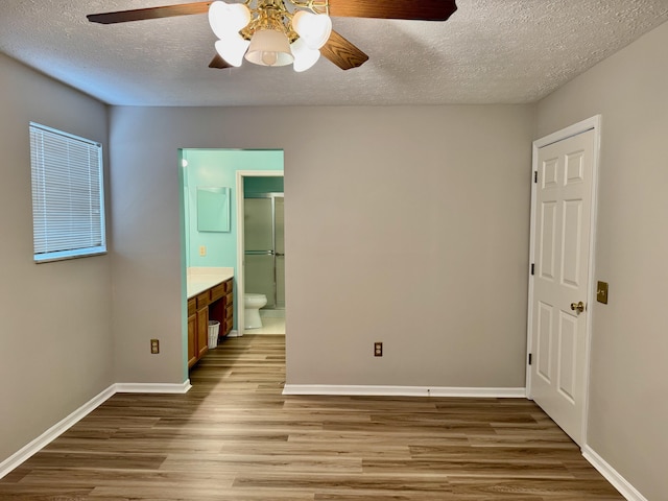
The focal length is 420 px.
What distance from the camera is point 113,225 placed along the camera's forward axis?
3465mm

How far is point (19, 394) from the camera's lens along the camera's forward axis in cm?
251

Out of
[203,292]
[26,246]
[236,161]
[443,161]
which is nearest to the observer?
[26,246]

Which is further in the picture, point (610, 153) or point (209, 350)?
point (209, 350)

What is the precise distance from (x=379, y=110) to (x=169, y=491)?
2.96m

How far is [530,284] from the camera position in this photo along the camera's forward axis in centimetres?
338

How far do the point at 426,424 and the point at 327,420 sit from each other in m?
0.72

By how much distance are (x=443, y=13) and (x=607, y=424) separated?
2.39 m

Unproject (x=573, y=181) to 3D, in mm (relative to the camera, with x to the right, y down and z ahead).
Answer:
(1573, -456, 2752)

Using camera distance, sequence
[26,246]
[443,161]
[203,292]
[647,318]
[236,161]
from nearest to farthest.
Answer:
1. [647,318]
2. [26,246]
3. [443,161]
4. [203,292]
5. [236,161]

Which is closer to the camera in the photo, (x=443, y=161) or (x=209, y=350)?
(x=443, y=161)

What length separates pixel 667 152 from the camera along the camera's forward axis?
1985mm

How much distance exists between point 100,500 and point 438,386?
8.19 ft

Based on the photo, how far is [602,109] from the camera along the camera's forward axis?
2457mm

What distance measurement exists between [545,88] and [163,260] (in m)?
3.20

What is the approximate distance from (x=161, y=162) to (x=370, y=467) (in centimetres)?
276

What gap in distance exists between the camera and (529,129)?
11.0ft

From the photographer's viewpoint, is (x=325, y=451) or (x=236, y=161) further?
(x=236, y=161)

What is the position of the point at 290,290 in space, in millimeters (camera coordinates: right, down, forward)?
(-361, 335, 3490)

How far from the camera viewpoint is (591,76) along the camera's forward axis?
255 centimetres

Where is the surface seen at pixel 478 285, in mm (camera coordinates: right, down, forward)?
(1192, 288, 3455)

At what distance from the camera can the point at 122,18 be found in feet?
4.68

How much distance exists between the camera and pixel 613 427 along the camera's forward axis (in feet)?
7.73
